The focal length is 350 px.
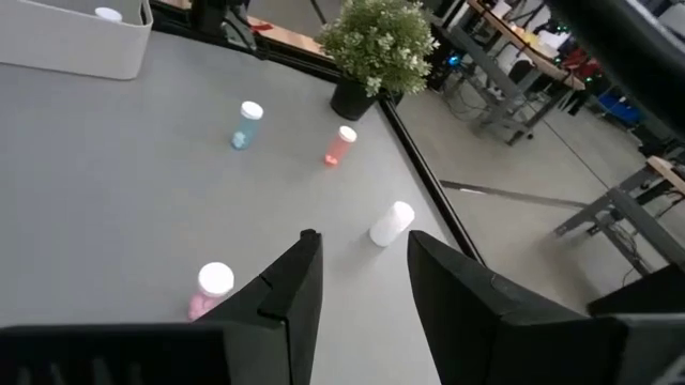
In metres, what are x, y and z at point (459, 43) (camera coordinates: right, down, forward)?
(1.150, -1.402, 3.323)

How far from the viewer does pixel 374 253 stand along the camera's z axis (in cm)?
44.3

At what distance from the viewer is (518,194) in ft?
9.062

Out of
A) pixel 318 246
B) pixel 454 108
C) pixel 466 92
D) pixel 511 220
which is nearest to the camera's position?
pixel 318 246

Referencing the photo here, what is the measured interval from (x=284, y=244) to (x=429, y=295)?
31.4cm

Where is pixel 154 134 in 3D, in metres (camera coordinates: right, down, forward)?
(-0.214, -0.064, 0.402)

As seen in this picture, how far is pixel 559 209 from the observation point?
2.950 m

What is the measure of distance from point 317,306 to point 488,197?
2.636 metres

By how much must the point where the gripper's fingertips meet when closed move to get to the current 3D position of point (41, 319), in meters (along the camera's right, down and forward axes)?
(-0.224, 0.074, 0.138)

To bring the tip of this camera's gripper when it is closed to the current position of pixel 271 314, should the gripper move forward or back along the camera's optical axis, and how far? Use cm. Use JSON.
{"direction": "back", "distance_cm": 4.9}

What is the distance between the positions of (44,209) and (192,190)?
12.4 centimetres

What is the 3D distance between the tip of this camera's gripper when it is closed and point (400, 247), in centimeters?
37.6

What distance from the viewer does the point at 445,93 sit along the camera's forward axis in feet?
11.398

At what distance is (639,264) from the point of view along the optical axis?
242.8 cm

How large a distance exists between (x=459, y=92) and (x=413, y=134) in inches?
54.41

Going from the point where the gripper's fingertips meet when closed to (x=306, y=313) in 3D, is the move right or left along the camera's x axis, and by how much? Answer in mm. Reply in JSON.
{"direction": "left", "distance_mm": 18}

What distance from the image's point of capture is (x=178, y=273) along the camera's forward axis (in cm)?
31.3

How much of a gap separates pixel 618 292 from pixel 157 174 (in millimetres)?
2620

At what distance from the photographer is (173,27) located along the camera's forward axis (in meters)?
0.537

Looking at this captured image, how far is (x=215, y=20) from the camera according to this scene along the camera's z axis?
0.553 metres

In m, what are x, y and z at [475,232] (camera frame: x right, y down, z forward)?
(0.834, 0.264, 2.134)

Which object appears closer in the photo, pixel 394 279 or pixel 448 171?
pixel 394 279

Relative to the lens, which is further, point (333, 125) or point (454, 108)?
point (454, 108)

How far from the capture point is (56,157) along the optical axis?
32.8cm

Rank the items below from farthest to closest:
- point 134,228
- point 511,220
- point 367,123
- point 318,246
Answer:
point 511,220 > point 367,123 > point 134,228 > point 318,246

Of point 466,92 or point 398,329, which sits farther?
point 466,92

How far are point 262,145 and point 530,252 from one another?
230.3 cm
